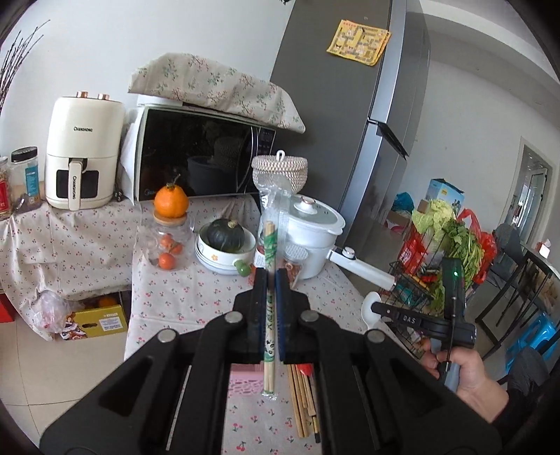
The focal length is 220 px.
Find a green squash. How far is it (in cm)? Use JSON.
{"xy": [224, 234], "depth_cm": 51.4}
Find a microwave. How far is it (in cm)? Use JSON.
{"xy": [203, 149], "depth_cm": 55.8}
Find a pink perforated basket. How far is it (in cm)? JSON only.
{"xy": [245, 378], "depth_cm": 22.3}
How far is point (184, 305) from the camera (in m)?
0.394
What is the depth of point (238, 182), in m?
0.715
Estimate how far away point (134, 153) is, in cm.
44.1
